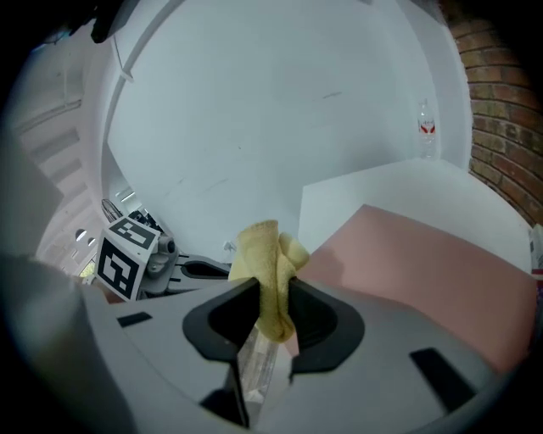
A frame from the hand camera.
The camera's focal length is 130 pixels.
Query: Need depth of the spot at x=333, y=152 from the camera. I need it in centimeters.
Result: 49.1 cm
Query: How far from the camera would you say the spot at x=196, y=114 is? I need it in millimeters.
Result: 516 mm
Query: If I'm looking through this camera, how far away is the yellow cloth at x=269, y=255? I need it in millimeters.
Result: 102 mm
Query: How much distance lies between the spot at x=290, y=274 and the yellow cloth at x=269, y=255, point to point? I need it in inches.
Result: 0.9 in
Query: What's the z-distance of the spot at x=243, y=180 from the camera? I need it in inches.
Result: 27.3 in
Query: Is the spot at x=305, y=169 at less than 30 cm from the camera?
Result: no
